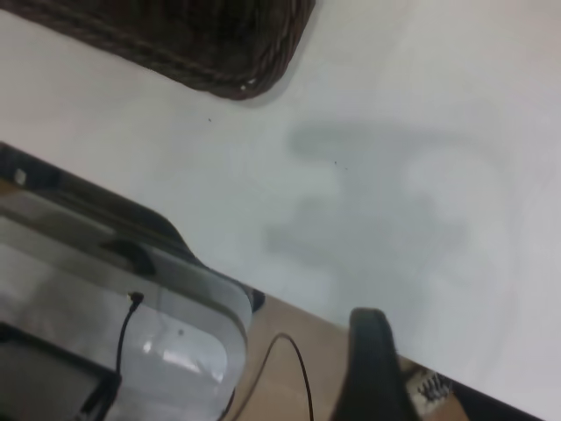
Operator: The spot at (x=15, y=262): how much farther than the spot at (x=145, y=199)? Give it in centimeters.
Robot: Approximately 32.9 centimetres.
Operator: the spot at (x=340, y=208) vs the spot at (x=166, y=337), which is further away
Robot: I'd go with the spot at (x=166, y=337).
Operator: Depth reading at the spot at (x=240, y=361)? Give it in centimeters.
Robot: 80.7 centimetres.
